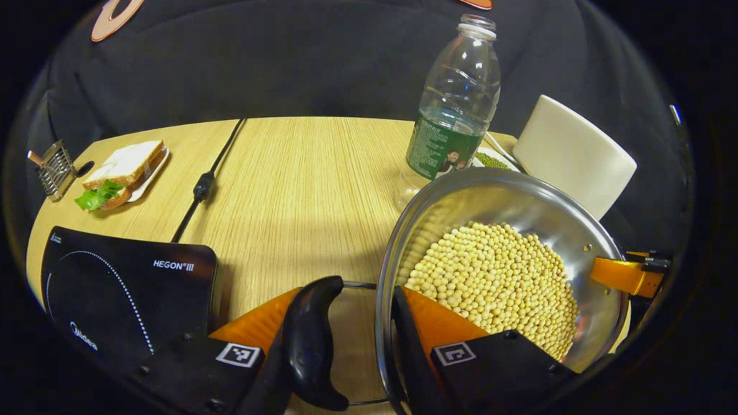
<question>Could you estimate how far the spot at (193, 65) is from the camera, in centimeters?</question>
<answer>Close to 24 cm.</answer>
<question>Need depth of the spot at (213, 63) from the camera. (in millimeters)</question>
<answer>Somewhere near 250 mm.</answer>
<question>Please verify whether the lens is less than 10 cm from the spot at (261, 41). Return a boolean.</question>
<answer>False</answer>
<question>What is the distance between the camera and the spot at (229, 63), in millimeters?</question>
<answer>260 mm, roughly.</answer>
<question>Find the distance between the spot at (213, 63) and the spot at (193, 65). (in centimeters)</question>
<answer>About 5 cm, straight-line.</answer>
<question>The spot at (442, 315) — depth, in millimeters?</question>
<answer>Approximately 94 mm.</answer>
